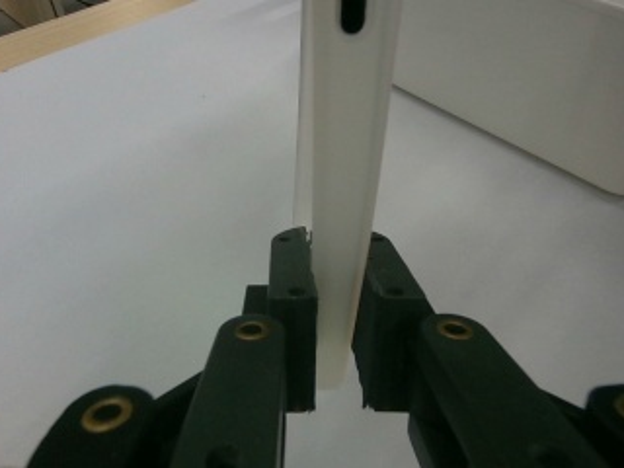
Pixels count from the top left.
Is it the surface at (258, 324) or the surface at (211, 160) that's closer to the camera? surface at (258, 324)
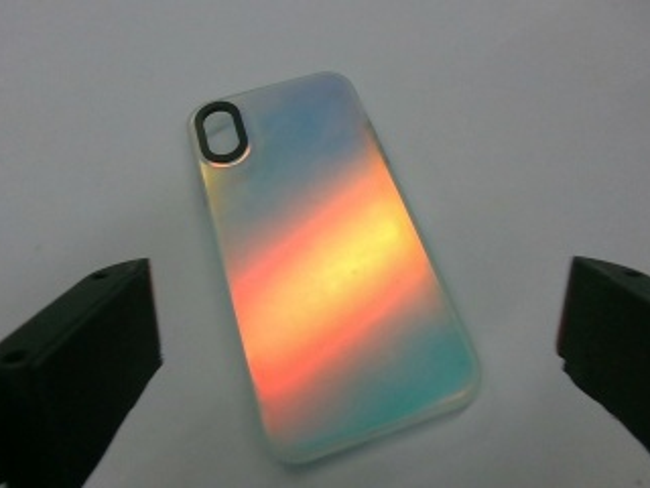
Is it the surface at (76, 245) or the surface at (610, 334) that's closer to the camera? surface at (610, 334)
